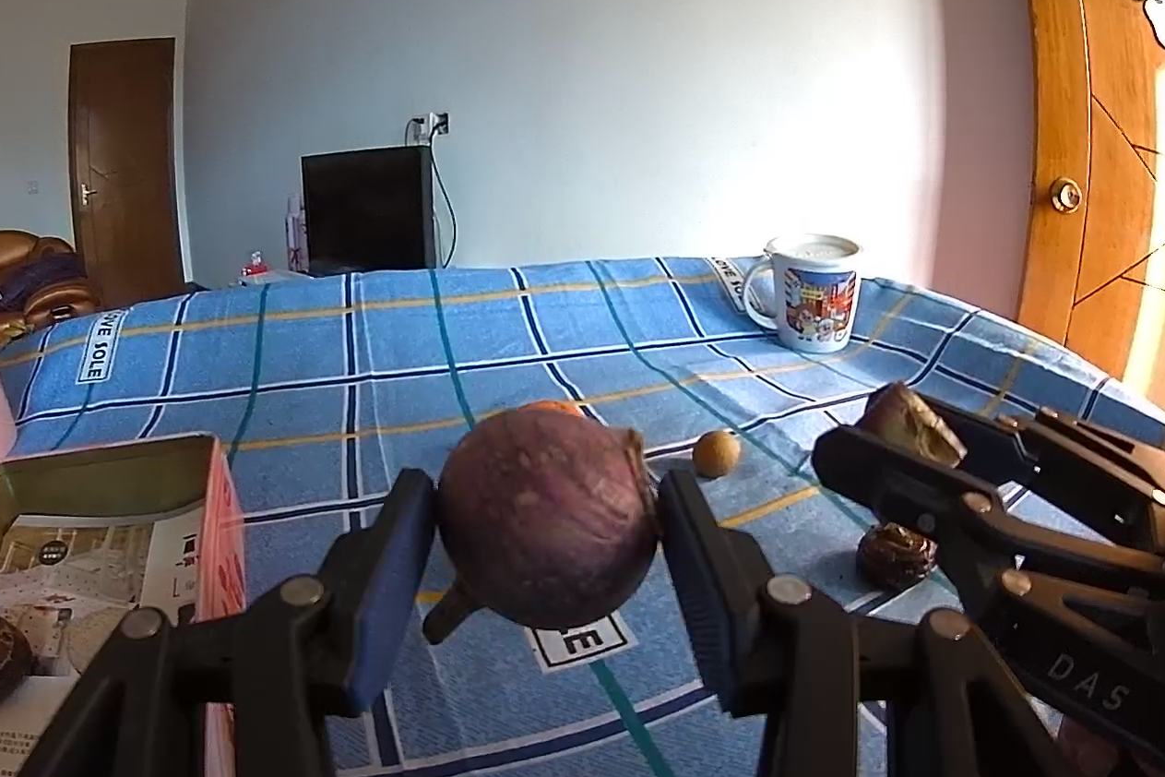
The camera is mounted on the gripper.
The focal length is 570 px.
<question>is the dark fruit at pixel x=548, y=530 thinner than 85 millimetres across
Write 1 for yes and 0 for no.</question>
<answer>1</answer>
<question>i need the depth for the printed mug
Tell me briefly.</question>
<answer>455 millimetres or so.</answer>
